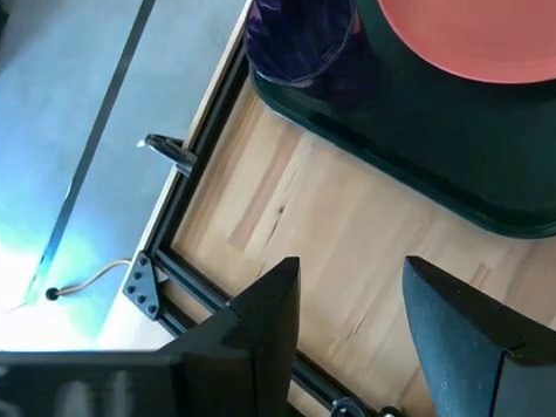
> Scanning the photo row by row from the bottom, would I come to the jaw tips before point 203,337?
No.
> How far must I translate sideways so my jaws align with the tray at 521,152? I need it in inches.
Just about 6.1 inches right.
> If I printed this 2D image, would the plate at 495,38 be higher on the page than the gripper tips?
Yes.
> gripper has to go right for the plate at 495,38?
yes
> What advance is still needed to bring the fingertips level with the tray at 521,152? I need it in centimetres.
I'd say 21.6 centimetres.
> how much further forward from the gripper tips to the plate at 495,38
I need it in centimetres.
I'd say 25.4 centimetres.
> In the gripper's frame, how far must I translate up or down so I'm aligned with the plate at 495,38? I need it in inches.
It's 3.3 inches up in the gripper's frame.
